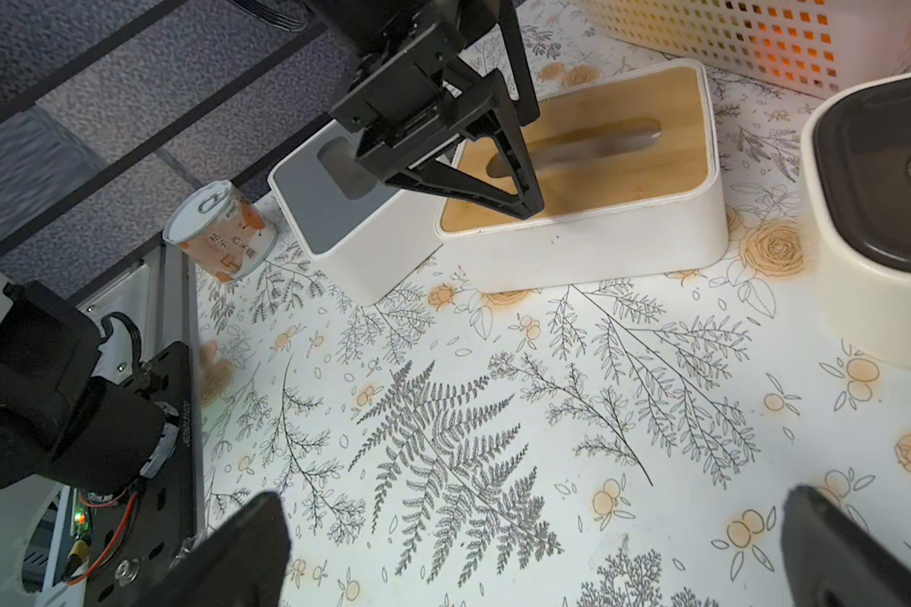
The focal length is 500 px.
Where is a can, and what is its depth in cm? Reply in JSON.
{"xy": [216, 225], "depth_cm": 47.2}
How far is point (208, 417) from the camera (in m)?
0.394
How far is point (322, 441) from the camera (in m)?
0.335
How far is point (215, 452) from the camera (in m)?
0.368
